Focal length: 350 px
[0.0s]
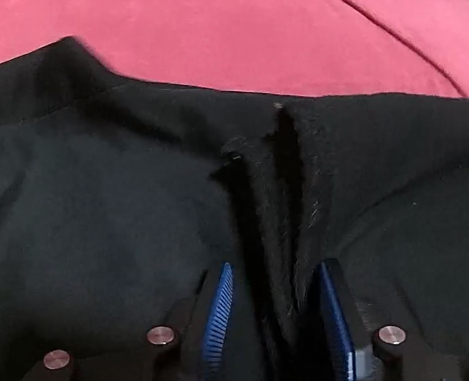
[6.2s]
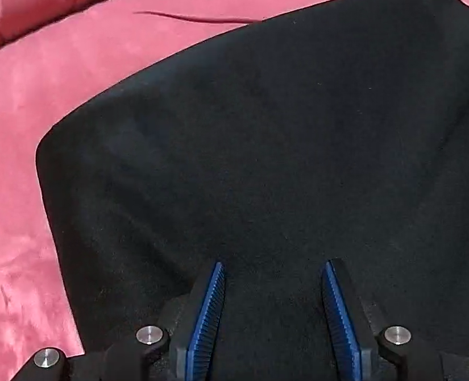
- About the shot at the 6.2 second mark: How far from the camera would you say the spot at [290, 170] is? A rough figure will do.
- Approx. 15 cm
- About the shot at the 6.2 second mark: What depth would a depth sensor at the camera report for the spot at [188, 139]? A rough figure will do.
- Approx. 16 cm
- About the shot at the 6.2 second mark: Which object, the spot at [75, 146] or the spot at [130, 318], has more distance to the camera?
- The spot at [75, 146]
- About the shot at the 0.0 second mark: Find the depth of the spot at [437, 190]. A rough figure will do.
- Approx. 17 cm
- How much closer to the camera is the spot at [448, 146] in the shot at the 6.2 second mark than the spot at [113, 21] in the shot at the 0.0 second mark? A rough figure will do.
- 9 cm
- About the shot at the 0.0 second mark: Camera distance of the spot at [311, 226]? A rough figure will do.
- Approx. 13 cm
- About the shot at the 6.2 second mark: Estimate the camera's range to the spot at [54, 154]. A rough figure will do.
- Approx. 17 cm
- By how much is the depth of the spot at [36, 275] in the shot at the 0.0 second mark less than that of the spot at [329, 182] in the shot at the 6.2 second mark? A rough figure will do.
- 2 cm
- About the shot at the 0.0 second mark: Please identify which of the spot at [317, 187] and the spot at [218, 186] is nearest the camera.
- The spot at [317, 187]
